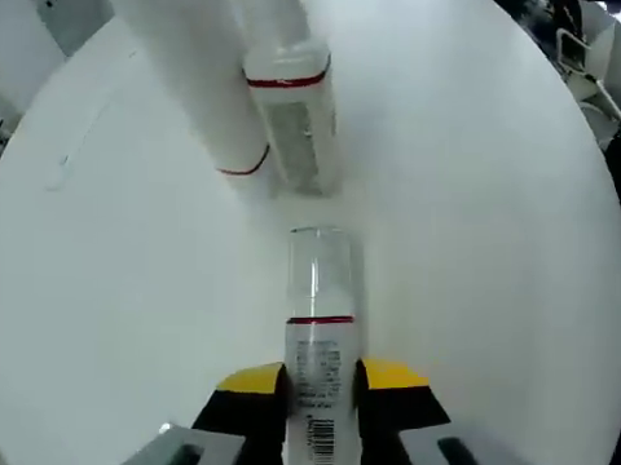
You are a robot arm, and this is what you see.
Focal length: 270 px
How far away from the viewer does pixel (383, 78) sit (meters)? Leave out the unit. 0.193
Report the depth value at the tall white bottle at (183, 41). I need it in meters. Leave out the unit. 0.060
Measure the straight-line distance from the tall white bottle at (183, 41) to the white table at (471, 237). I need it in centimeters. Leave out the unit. 16.2
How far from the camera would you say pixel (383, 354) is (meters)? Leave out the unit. 0.120
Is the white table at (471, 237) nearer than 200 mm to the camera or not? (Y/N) Y
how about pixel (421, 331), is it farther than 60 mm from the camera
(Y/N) Y
